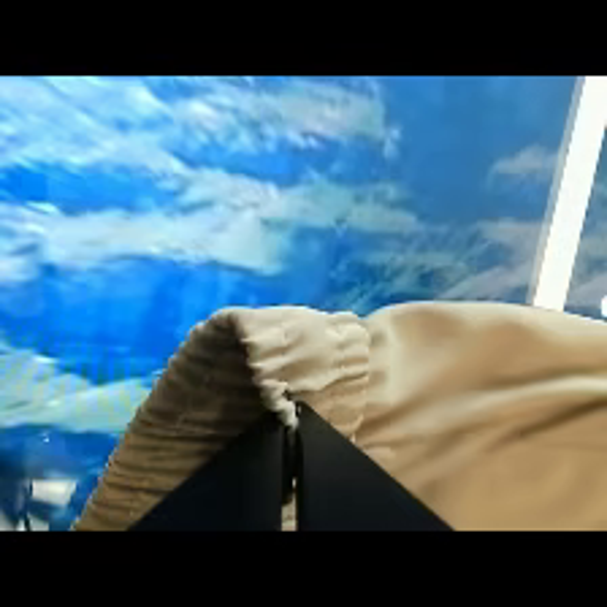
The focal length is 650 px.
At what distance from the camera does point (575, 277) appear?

26 cm.

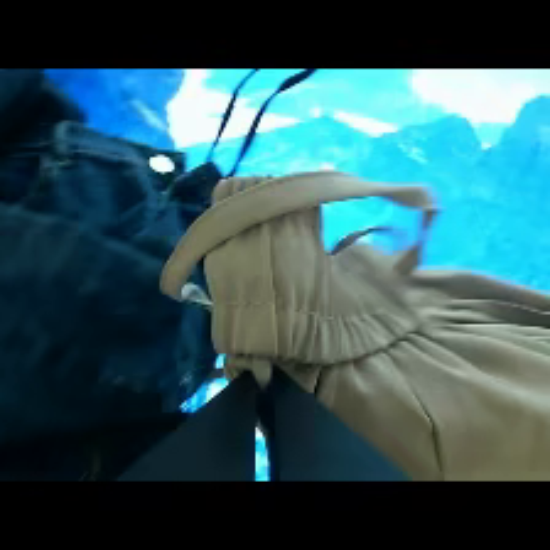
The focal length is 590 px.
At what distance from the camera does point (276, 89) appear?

52 cm.

